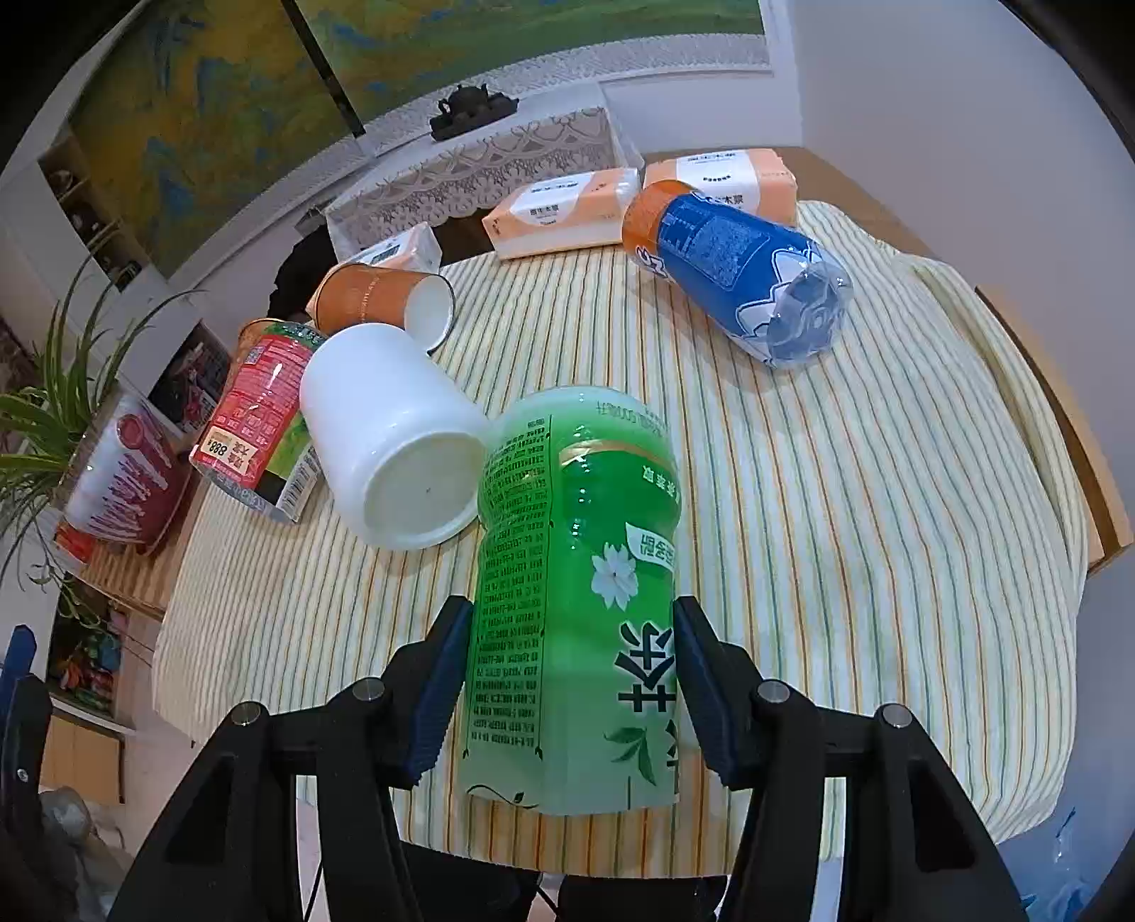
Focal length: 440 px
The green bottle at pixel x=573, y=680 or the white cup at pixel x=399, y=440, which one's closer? the green bottle
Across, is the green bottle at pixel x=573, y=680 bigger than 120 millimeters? no
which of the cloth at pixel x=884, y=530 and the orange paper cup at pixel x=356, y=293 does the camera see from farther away the orange paper cup
